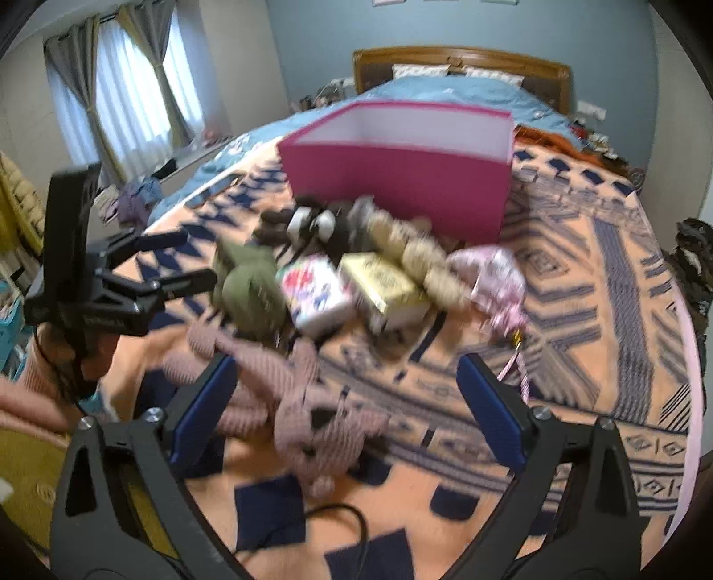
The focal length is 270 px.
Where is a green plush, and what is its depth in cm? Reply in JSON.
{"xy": [250, 286], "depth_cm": 21.4}
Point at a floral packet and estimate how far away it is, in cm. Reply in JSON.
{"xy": [317, 290], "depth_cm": 24.1}
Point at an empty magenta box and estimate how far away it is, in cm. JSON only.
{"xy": [401, 188], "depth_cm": 28.3}
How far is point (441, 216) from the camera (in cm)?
28.0
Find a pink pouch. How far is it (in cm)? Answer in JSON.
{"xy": [495, 277], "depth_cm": 20.8}
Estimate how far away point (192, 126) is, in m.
2.11
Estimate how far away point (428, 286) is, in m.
0.21
